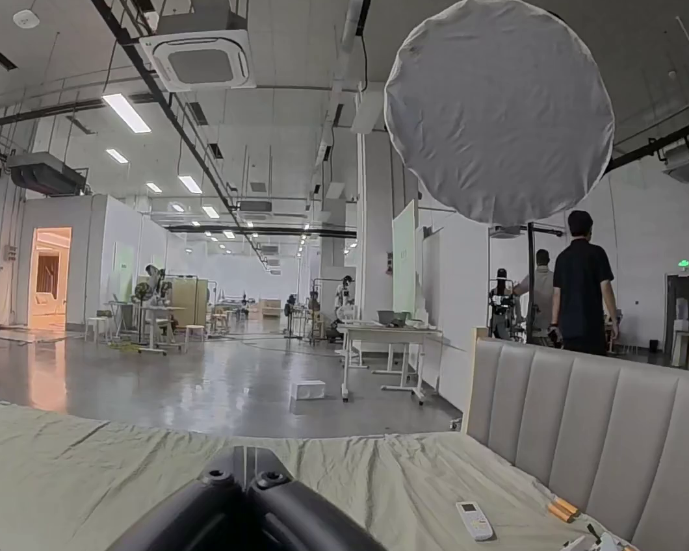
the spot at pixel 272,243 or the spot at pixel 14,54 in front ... The spot at pixel 14,54
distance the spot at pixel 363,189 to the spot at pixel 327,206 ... 1.8 m
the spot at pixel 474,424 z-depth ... 1.2 m
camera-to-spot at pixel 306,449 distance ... 1.1 m
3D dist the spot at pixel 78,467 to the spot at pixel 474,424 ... 1.2 m
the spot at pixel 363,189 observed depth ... 6.6 m
